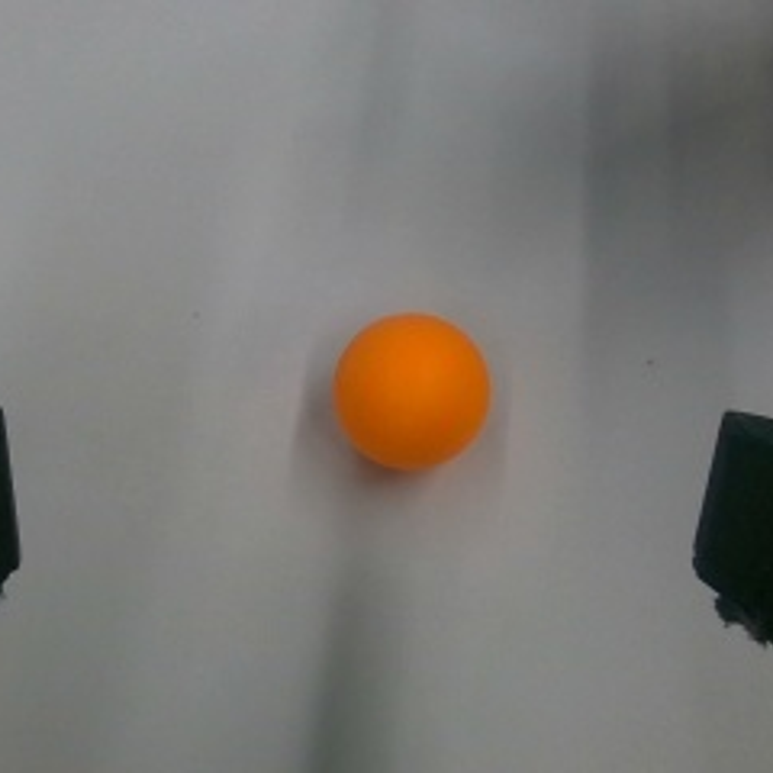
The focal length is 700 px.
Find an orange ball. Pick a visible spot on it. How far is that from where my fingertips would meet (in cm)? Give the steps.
Where the fingertips would meet: pixel (356, 426), depth: about 11.2 cm
Orange ball: pixel (413, 391), depth: about 16.2 cm
Forward = object depth - fingertip depth = 16.2 - 11.2 = 5.0 cm
Right of the fingertips: about 1.8 cm
Down from the fingertips: about -0.5 cm
Distance = sqrt(forward^2 + right^2 + down^2) = sqrt(5.0^2 + 1.8^2 + (-0.5)^2) = 5.3 cm
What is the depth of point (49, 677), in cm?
18.0
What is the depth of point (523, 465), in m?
0.191
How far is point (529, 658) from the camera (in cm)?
17.2
